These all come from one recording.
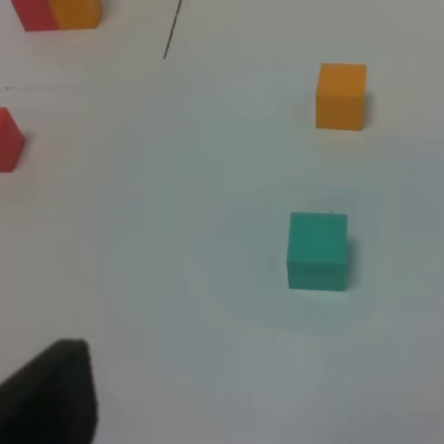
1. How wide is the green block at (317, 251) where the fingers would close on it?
~4.2 centimetres
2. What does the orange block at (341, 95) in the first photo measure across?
~4.1 centimetres
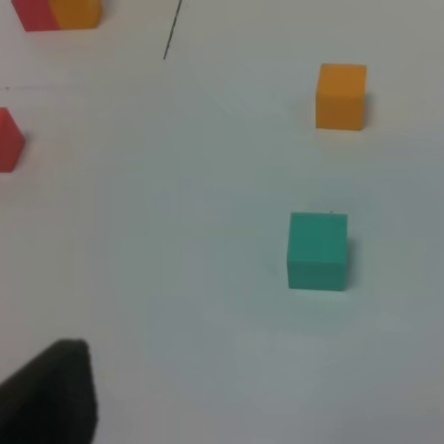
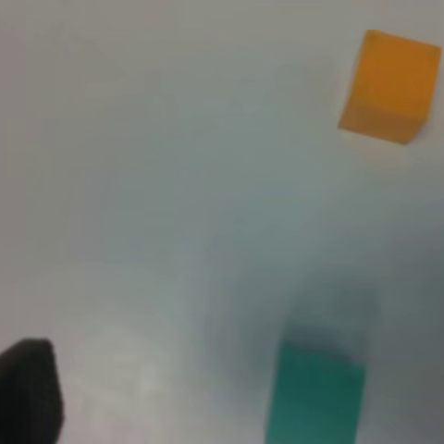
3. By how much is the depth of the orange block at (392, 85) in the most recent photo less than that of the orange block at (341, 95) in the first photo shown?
19.1 centimetres
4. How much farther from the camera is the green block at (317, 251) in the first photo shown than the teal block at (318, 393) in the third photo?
12.8 centimetres
